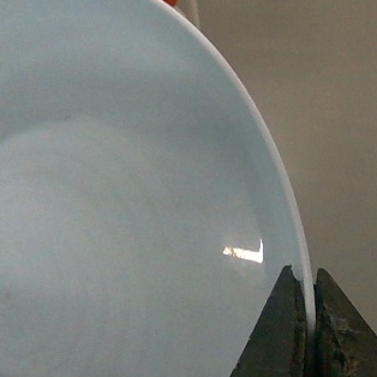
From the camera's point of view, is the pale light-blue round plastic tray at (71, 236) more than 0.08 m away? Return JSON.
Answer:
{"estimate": true}
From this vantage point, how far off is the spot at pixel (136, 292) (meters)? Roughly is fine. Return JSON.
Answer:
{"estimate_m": 0.13}
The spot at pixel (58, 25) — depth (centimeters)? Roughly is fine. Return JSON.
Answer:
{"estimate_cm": 14}
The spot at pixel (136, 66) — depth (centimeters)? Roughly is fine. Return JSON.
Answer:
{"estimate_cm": 13}
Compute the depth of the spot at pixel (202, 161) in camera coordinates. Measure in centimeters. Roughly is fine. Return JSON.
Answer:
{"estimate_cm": 12}
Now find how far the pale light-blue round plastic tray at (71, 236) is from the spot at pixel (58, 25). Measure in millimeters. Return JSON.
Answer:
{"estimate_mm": 59}
